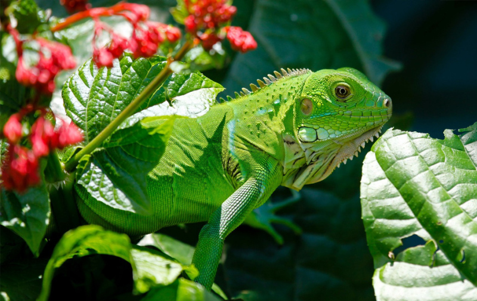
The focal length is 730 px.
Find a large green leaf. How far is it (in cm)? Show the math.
Location: (127, 84)
Opposite edges: (64, 96), (221, 87)
Span in pixels = sqrt((221 - 64)**2 + (96 - 87)**2) = 157 px
True span ~ 9.5 cm
Distance from the camera = focal length * true span / span in pixels = 730 * 9.5 / 157 = 44.2 cm
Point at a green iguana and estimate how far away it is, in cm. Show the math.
Location: (252, 154)
Opposite edges: (107, 227), (376, 87)
Span in pixels = sqrt((376 - 107)**2 + (227 - 87)**2) = 303 px
True span ~ 20.5 cm
Distance from the camera = focal length * true span / span in pixels = 730 * 20.5 / 303 = 49.4 cm
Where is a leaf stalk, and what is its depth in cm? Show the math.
Location: (129, 108)
Opposite edges: (67, 170), (191, 43)
Span in pixels = sqrt((191 - 67)**2 + (170 - 43)**2) = 177 px
True span ~ 9.2 cm
Distance from the camera = focal length * true span / span in pixels = 730 * 9.2 / 177 = 37.9 cm
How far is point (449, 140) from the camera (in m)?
0.450
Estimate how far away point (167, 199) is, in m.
0.474
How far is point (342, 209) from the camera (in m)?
0.678
